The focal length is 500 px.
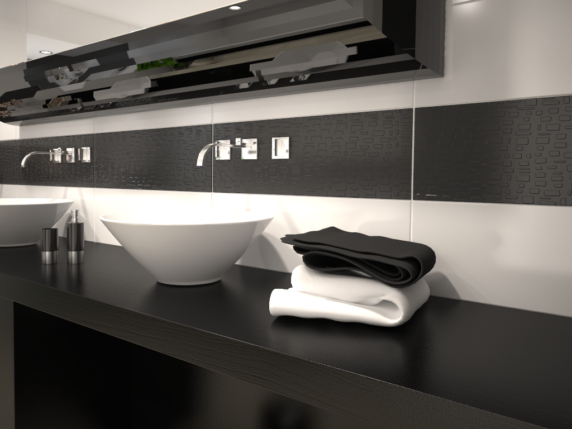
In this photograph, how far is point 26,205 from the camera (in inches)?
86.8

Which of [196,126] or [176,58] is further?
[196,126]

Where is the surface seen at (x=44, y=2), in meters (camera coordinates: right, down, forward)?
(-1.11, -0.90, 2.28)

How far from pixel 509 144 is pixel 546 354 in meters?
0.58

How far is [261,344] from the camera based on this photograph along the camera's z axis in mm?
1021

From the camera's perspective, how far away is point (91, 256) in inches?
83.1

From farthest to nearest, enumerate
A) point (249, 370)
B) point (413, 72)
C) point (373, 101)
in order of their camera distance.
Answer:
point (373, 101) → point (413, 72) → point (249, 370)

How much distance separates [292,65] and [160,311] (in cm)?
82

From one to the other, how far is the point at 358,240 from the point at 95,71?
140 cm

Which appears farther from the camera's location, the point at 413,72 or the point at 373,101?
the point at 373,101

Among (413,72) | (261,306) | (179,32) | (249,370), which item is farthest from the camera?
(179,32)

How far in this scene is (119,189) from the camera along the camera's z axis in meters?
2.41

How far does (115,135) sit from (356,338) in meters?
1.78

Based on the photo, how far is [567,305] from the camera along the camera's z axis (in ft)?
4.11

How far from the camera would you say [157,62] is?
6.03 feet

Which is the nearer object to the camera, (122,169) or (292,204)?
(292,204)

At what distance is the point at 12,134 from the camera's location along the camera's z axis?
10.1ft

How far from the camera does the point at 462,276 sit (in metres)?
1.41

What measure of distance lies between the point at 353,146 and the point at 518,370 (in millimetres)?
885

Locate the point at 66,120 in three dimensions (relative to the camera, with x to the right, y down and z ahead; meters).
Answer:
(-1.19, -0.42, 2.68)

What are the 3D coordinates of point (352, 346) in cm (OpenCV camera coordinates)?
(14, 30, 102)

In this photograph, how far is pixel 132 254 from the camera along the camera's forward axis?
1.52 m

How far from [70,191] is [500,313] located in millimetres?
2246
